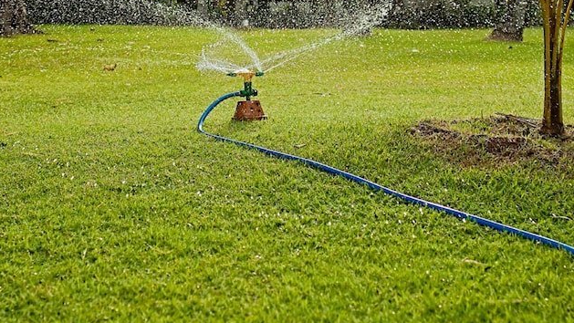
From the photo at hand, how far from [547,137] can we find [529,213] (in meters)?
1.10

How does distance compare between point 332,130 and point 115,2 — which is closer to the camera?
point 332,130

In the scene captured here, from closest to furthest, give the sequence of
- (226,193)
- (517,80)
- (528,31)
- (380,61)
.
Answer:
(226,193) → (517,80) → (380,61) → (528,31)

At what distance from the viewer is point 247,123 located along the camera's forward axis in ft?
16.3

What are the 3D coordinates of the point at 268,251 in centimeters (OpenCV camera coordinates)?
(-7, 34, 267)

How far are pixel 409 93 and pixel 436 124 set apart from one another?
2.53 meters

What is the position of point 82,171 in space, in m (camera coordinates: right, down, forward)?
(-1.09, 0.06, 3.74)

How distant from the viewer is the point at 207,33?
14.6 metres

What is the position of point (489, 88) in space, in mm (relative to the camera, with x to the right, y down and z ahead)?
(2043, -734, 7288)

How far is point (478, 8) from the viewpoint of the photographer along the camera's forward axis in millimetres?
20501

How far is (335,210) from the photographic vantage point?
3160mm

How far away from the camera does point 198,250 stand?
8.78 feet

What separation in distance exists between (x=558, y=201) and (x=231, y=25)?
15473 millimetres

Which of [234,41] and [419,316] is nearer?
[419,316]

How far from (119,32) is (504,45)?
7218 mm

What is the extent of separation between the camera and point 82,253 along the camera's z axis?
8.66ft

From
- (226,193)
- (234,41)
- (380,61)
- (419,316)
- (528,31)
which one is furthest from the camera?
(528,31)

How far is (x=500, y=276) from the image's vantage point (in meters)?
2.46

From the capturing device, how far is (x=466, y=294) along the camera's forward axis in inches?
90.9

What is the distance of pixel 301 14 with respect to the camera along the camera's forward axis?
18.7 metres

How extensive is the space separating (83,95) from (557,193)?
494cm

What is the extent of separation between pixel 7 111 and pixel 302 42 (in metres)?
6.96

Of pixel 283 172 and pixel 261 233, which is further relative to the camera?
pixel 283 172
